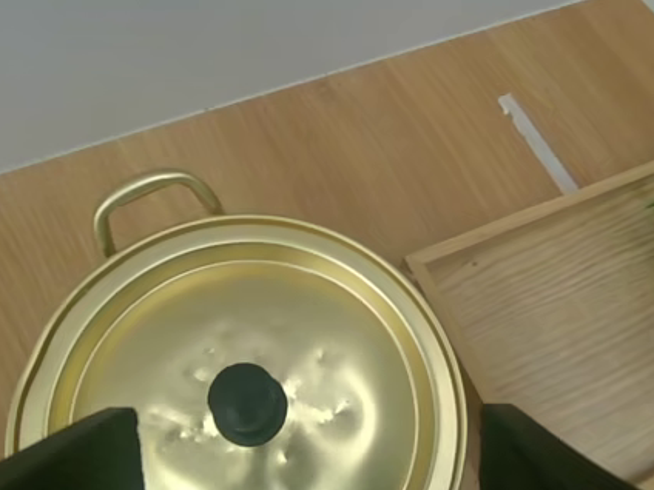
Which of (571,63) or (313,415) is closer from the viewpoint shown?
(313,415)

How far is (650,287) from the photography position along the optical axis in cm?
33.1

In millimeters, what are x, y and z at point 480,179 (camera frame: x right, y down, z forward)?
(96, -41, 371)

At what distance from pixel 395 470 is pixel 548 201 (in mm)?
189

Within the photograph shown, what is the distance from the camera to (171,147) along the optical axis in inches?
14.63

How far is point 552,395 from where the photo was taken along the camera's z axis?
0.983ft

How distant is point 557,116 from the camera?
1.303 feet

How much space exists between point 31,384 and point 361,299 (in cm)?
13.1

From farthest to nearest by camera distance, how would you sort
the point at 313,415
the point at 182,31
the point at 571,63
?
the point at 571,63 → the point at 182,31 → the point at 313,415

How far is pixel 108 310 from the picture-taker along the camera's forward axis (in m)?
0.245

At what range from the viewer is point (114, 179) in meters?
0.360

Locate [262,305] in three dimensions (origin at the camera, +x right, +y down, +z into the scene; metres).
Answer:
(-0.026, 0.026, 0.251)

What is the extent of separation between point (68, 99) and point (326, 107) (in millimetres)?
149

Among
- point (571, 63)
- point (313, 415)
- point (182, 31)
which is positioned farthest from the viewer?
point (571, 63)

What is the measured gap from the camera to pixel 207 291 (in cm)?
25.5

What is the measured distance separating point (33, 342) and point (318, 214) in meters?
0.165

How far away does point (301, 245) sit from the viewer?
26.2cm

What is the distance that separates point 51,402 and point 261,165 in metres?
0.188

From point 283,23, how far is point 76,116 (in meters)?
0.126

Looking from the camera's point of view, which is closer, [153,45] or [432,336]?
[432,336]

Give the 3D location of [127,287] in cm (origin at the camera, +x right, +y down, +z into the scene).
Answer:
(-8.1, 1.8, 24.9)

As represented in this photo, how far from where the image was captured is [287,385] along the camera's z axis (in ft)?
0.755
